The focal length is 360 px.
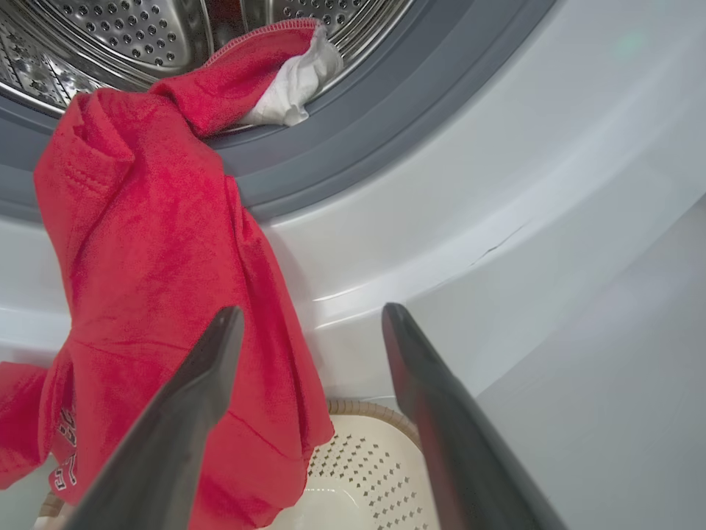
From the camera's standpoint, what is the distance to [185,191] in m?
0.15

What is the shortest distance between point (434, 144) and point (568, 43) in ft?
0.20

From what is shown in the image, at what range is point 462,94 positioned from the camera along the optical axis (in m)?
0.15

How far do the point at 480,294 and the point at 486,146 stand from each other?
9.5 centimetres

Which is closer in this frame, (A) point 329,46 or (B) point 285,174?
(B) point 285,174

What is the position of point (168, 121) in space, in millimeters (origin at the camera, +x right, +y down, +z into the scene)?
(-88, -69, 165)

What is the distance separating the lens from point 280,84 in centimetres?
19.8

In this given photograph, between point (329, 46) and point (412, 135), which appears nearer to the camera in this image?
point (412, 135)

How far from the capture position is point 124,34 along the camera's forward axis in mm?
392

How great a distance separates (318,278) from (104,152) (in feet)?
0.41

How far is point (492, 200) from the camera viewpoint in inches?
7.69

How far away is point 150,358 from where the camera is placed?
18.3 cm

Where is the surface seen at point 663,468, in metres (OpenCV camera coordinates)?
(0.421, 0.275, 0.494)

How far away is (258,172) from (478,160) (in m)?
0.10

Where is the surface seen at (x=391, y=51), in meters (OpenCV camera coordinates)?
(0.017, -0.095, 0.164)

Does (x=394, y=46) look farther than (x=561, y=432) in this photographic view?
No

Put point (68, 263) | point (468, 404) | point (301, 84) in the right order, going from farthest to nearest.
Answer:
1. point (301, 84)
2. point (68, 263)
3. point (468, 404)

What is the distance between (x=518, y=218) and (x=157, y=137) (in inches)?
7.15

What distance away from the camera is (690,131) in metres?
0.17

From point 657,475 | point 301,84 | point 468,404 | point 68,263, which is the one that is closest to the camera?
point 468,404

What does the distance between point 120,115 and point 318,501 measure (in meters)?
0.38

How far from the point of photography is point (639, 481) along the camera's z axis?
0.47 m

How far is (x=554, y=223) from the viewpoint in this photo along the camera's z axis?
199mm
